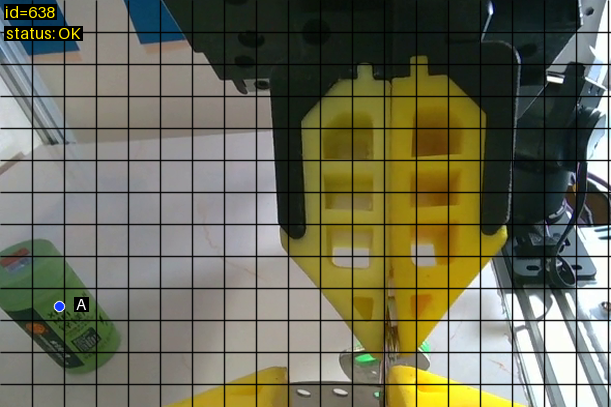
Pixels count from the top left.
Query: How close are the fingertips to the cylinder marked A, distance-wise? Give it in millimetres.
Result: Roughly 282mm.
